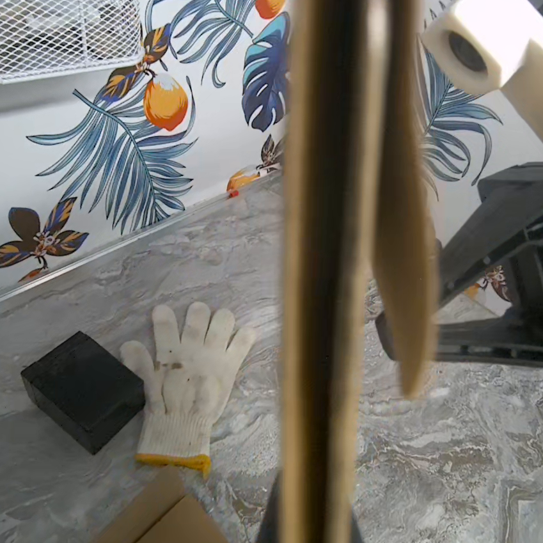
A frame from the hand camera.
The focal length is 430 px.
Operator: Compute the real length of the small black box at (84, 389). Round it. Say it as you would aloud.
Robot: Eleven centimetres
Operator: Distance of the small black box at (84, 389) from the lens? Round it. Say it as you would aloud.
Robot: Forty-four centimetres
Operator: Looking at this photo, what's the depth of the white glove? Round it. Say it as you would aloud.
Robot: Fifty-two centimetres
